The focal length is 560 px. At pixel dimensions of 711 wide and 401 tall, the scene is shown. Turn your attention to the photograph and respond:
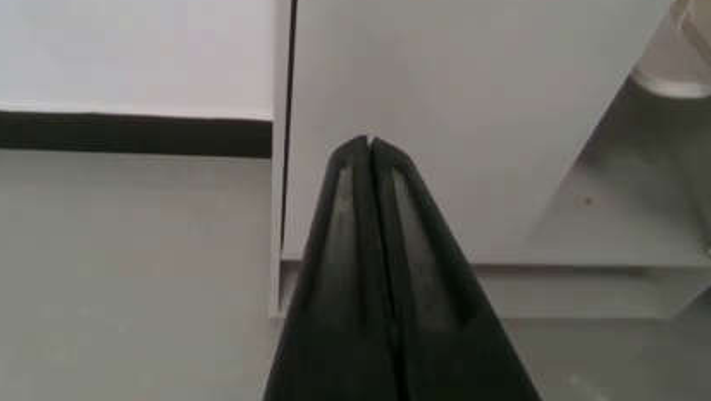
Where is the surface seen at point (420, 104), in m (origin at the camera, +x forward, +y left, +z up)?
(0.386, -0.045, 0.067)

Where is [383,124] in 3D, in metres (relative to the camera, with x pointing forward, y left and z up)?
(0.397, -0.019, 0.054)

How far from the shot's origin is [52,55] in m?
0.61

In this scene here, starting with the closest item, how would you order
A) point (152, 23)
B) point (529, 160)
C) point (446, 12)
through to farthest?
point (446, 12) < point (529, 160) < point (152, 23)

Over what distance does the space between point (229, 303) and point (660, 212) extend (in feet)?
1.59

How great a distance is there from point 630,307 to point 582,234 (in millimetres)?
174

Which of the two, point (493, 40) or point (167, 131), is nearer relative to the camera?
point (493, 40)

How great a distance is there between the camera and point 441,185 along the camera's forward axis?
455mm

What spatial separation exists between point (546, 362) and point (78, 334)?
52.5cm

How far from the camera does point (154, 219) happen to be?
0.67m

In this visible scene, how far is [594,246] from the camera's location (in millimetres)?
592

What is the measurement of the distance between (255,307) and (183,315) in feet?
0.26

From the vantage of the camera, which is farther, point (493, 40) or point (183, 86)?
point (183, 86)

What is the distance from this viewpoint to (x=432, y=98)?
0.38m

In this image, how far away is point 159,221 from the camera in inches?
26.26

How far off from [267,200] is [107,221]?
0.641 ft

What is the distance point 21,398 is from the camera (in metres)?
0.54

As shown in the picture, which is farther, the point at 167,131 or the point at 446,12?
the point at 167,131

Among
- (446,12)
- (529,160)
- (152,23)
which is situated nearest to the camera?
(446,12)

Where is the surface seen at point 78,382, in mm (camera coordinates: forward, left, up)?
(557, 284, -187)

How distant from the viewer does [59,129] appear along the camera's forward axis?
2.202 feet

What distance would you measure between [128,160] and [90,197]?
66 mm

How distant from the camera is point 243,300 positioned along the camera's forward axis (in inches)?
24.89
